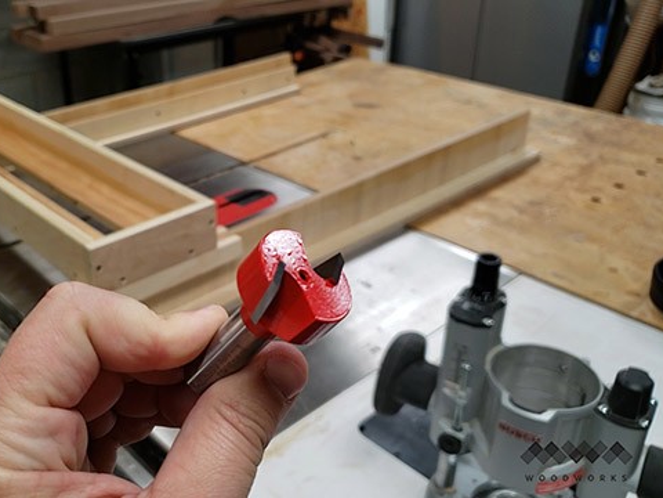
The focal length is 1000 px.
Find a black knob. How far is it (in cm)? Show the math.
Position in the image: (405, 375)
Opposite edges: (392, 414), (417, 334)
Span in pixels = √((417 − 392)² + (414 − 334)²) = 84 px
Physical span ≈ 6.4 cm
Depth = focal length × physical span ÷ span in pixels = 1000 × 6.4 ÷ 84 = 76.2 cm
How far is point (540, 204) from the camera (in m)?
1.087
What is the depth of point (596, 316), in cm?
89.1
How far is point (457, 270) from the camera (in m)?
0.965
